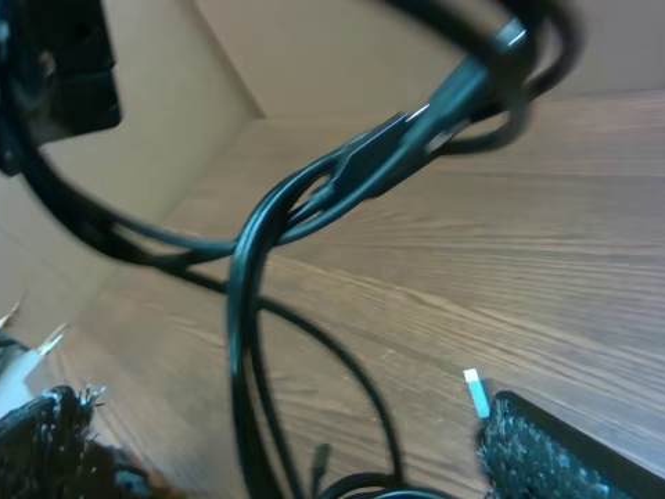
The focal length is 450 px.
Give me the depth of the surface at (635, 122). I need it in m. 0.592 m.
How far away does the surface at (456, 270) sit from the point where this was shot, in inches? 22.1 in.
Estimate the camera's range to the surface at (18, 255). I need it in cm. 81.6 cm.
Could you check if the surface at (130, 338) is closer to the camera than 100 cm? Yes.
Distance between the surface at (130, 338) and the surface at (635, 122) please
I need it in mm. 822 mm.
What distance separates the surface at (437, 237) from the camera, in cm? 61.1 cm.
